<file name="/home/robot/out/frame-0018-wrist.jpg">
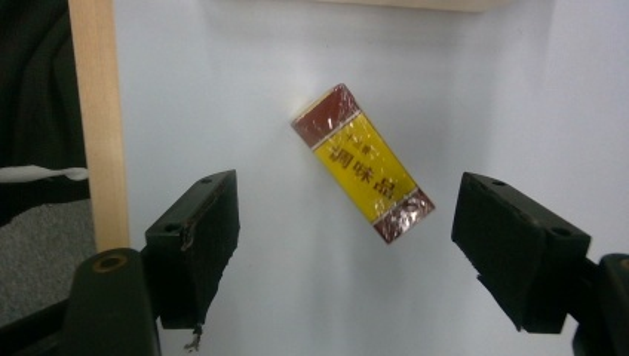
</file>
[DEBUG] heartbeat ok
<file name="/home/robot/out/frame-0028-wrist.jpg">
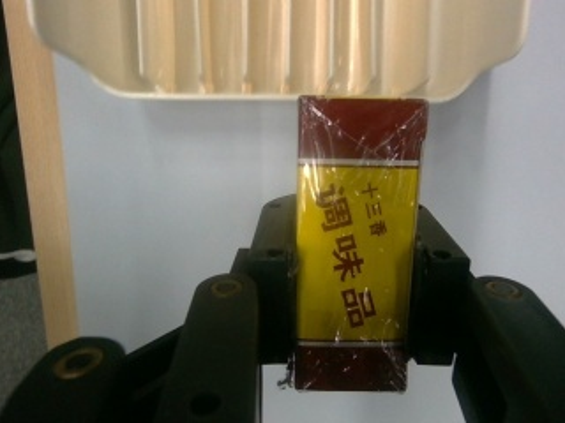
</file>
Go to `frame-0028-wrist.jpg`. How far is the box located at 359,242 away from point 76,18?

20 centimetres

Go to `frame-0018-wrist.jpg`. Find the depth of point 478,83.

24 centimetres

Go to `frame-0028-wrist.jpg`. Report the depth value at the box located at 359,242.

8 centimetres

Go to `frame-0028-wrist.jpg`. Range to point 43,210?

30 centimetres

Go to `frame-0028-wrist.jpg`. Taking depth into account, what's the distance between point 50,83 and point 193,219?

14 centimetres

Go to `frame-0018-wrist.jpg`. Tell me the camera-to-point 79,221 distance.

81 centimetres

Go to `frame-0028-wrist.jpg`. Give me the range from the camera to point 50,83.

28 centimetres

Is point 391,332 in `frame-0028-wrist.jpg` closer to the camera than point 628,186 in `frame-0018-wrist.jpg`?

yes

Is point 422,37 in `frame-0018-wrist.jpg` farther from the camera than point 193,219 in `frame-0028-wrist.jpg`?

no

